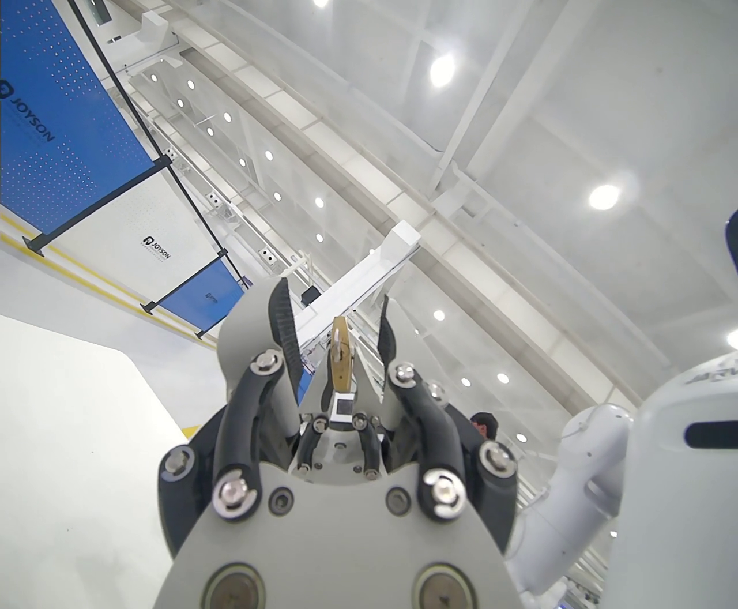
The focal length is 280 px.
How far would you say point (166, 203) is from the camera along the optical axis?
2372mm

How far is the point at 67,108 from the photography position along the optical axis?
1.395 metres

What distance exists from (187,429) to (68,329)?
1.006 metres

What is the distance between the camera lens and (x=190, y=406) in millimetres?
2310

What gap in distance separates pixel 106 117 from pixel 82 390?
209.1cm

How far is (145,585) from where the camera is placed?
263 mm

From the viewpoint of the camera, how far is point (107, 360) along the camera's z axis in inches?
20.59

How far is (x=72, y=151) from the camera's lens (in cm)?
157.2

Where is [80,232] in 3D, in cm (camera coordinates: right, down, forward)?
(-206.0, -57.7, 198.4)

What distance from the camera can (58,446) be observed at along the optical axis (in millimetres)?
297

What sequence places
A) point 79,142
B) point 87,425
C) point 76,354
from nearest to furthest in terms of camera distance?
point 87,425 < point 76,354 < point 79,142

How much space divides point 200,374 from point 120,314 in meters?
1.051

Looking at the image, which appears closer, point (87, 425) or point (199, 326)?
point (87, 425)

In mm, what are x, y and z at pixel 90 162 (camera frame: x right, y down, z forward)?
(-1722, -965, 1698)

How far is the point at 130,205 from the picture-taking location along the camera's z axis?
2138 mm

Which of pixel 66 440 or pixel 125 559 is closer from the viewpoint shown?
pixel 125 559

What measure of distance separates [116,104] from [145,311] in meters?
2.049

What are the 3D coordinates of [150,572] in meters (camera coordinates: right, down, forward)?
(-0.225, 0.300, 0.281)

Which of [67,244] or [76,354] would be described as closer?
[76,354]

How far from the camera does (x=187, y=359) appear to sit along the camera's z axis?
307.1cm

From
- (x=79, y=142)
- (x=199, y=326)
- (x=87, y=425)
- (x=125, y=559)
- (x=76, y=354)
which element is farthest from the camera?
(x=199, y=326)

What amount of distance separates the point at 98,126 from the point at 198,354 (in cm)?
261.9

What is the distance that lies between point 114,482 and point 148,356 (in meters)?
2.399
